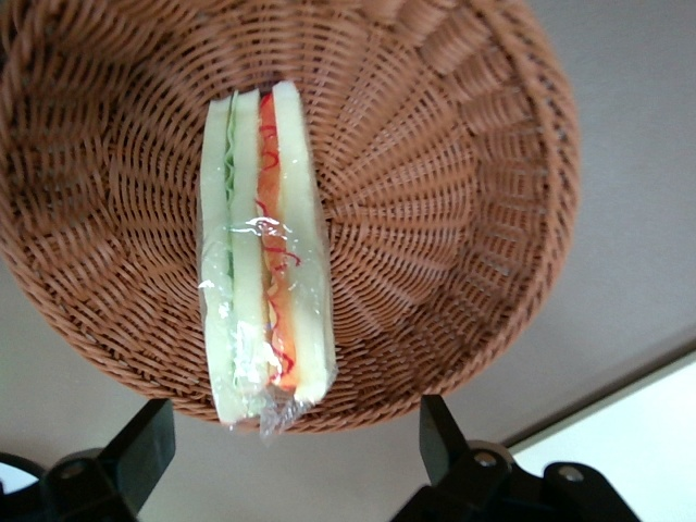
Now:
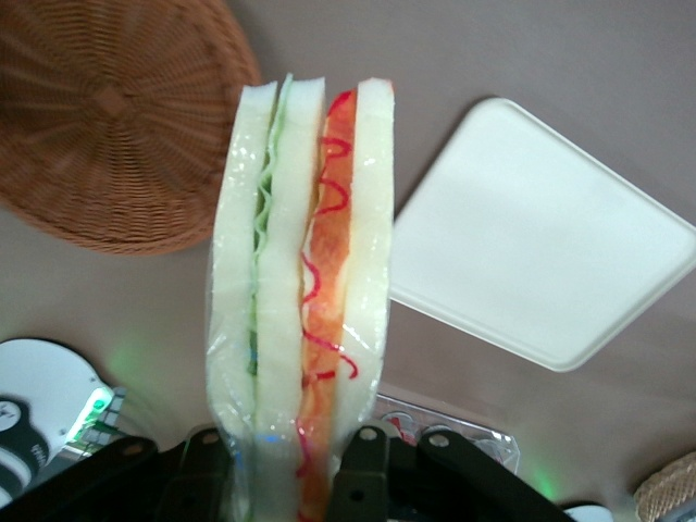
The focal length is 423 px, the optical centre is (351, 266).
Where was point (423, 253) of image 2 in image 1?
[559, 459]
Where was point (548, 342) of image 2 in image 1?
out of view
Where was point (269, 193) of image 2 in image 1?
moved
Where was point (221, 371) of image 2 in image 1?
moved
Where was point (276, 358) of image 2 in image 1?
moved
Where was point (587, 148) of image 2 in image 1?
out of view
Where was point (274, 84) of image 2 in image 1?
moved
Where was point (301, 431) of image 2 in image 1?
moved
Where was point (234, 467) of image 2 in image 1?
on the gripper
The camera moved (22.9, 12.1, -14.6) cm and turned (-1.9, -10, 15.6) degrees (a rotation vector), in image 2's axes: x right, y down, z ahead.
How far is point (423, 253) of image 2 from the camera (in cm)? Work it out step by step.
In image 1: (559, 459)
Lens distortion: small
Without the rotation = (559, 459) rotated by (1.9, 10, -15.6) degrees = (706, 385)
Shift in x = 706 − 423 = 283 px
Pixels from centre = 706 − 351 = 355 px
Depth = (focal length × move right − pixels from centre × move ahead) ÷ shift = (423 × 22.9 − 355 × (-14.6)) ÷ 283 = (9686.7 − (-5183)) ÷ 283 = 14869.7 ÷ 283 = 52.5 cm
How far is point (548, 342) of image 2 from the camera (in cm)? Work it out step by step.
In image 1: out of view, so can't triangulate
Depth by eye ≈ 61.3 cm
